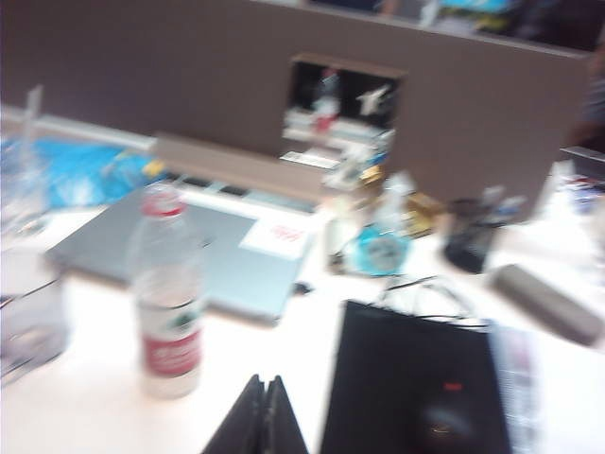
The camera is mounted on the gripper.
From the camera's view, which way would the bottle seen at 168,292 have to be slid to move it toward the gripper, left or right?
right
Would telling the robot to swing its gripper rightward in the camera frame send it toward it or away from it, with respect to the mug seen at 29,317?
away from it
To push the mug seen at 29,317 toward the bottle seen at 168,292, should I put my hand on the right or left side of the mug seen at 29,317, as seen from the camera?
left
